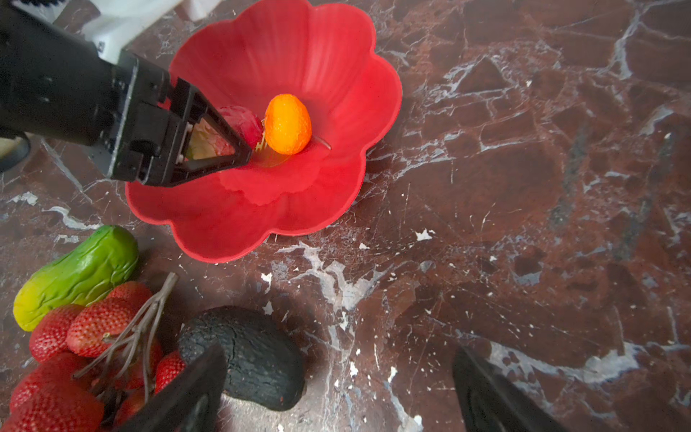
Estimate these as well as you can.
Q1. Depth to pixel column 408, row 41, please. Use centimeters.
A1. 26.5 centimetres.

Q2. Depth estimate for pixel column 486, row 186, please. Use centimeters.
A2. 20.2 centimetres.

Q3. For my depth test, please say which of pixel column 460, row 374 and pixel column 165, row 177 is the farther object.
A3. Pixel column 165, row 177.

